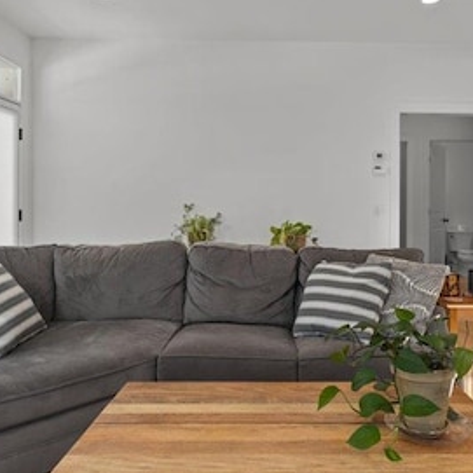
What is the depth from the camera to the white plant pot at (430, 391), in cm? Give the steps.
Edge pixels: (425, 372), (425, 438)
Real size across the line of sight ≈ 17.5 cm
Size in the image = 438 − 372 = 66 px
Focal length ≈ 500 px
Depth = focal length × real size ÷ size in the image = 500 × 17.5 ÷ 66 = 132.6 cm
